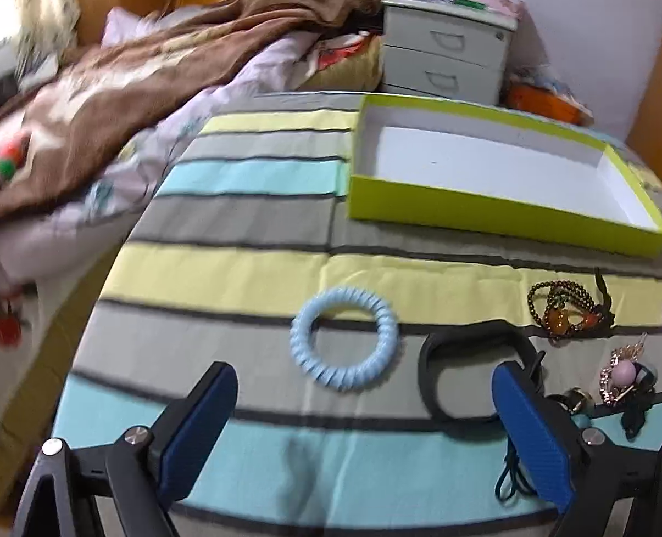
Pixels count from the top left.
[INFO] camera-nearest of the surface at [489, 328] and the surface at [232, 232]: The surface at [489, 328].
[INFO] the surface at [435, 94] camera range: 94.1cm.
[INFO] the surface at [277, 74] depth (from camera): 60.5cm.
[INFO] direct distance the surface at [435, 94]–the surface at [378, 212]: 94.4cm.
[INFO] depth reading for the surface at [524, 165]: 27.1cm.
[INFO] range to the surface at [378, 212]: 21.4cm.
